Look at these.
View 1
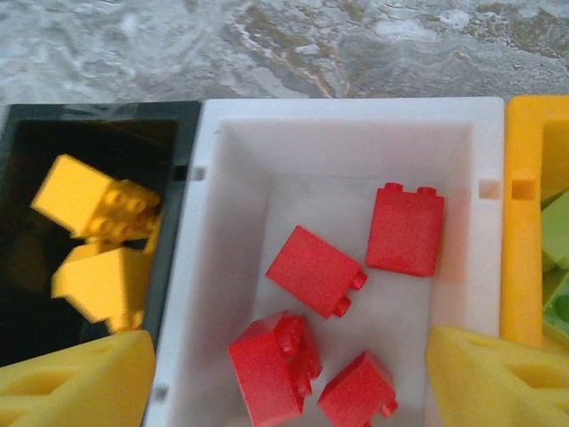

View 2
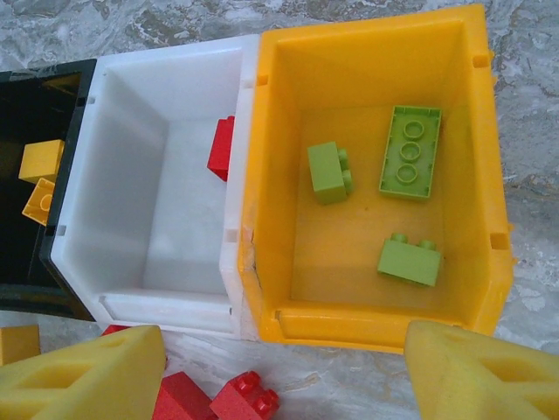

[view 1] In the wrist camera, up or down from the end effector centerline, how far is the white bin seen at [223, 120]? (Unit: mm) 44 mm up
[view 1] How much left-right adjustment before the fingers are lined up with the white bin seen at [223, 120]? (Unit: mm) 28 mm to the left
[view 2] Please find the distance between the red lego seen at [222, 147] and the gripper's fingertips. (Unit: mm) approx. 175 mm
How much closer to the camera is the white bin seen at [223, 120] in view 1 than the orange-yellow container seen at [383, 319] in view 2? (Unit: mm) 26 mm
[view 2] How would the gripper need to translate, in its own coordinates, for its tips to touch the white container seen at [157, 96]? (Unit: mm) 95 mm to the left / 40 mm up / 204 mm forward
